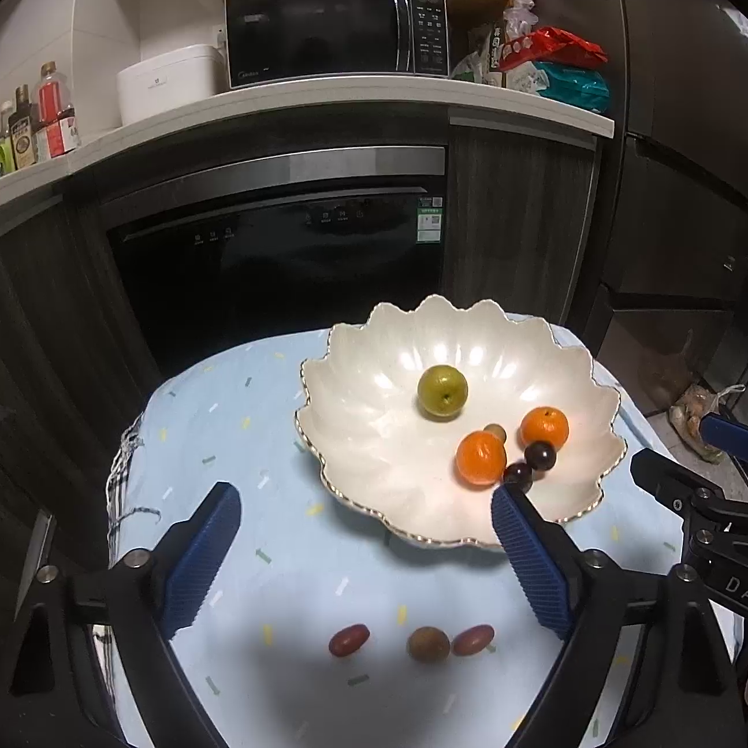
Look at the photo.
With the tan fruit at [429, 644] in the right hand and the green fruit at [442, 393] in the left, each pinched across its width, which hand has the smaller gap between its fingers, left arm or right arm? Right arm.
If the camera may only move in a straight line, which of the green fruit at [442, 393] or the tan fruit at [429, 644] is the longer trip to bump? The green fruit.
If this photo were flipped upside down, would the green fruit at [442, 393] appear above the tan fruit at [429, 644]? No.
